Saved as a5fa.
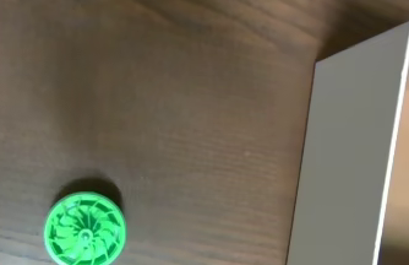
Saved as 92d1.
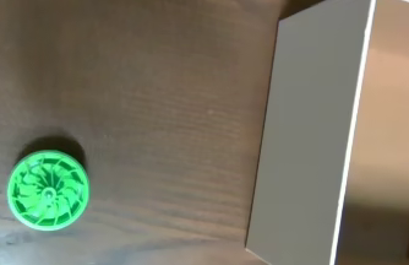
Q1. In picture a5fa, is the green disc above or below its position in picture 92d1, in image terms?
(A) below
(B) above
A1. A

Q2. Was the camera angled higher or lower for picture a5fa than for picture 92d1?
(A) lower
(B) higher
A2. B

